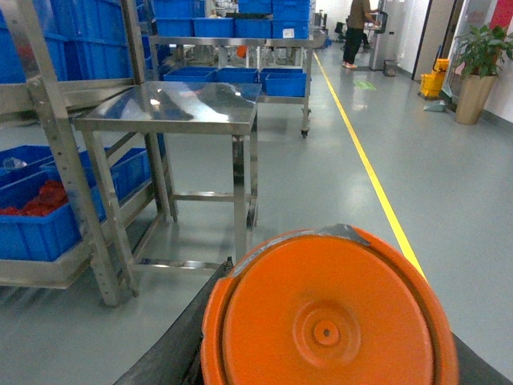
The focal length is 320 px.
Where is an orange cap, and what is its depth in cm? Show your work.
Pixel: (325, 305)
Edge pixels: (208, 305), (439, 305)
Size in the image = 439 - 208 = 231 px
Real size ≈ 4.9 cm
Depth = focal length * real size / size in the image = 320 * 4.9 / 231 = 6.8 cm
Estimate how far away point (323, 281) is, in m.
0.067
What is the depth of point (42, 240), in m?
1.020
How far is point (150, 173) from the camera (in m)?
1.714
